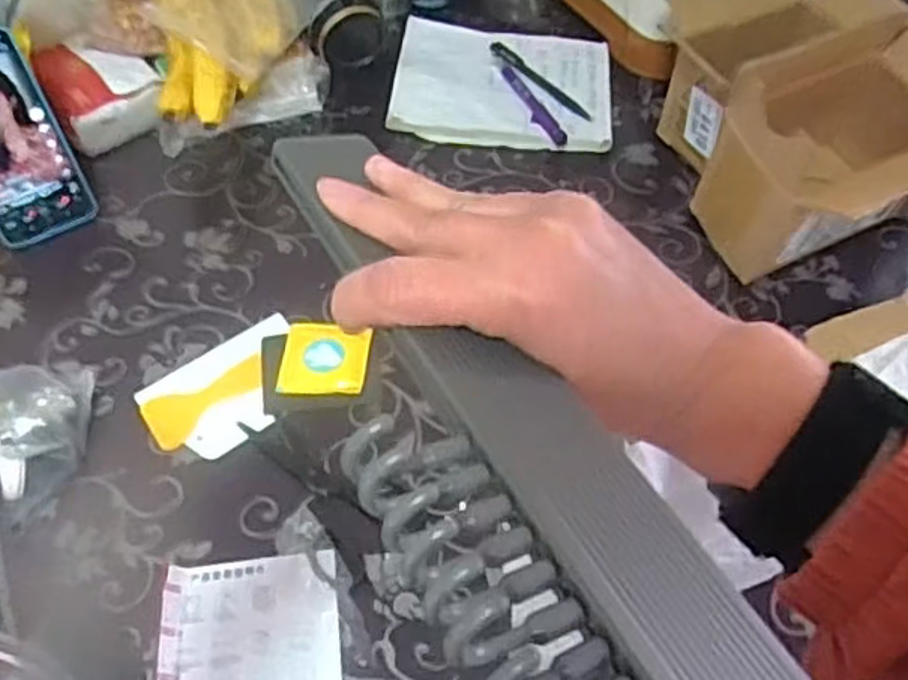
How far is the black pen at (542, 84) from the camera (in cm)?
85.8
